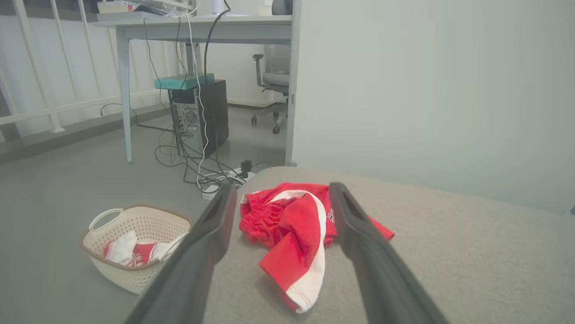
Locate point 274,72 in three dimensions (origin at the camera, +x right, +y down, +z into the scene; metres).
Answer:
(-0.128, -0.887, 2.352)

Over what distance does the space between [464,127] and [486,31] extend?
274 millimetres

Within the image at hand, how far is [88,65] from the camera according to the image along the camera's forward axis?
208.7 centimetres

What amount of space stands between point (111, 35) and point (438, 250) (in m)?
2.985

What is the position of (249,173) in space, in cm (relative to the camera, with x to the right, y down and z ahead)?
(-22.5, 7.1, 139.8)

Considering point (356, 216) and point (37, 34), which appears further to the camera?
point (37, 34)

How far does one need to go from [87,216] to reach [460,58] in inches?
62.78

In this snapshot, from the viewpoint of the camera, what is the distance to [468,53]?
2.189ft

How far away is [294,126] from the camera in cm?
94.1

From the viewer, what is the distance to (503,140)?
0.710 metres

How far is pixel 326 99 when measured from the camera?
2.833 ft

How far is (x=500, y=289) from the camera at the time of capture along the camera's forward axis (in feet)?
0.922

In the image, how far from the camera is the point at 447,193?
0.514 meters

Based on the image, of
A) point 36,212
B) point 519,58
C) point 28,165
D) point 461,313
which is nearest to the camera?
point 461,313

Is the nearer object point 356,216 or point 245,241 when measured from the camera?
point 356,216

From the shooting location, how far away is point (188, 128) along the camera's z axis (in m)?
1.555

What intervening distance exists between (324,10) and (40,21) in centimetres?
225.1

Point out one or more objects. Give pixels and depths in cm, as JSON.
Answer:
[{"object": "garment", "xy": [295, 234], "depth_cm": 31.1}]
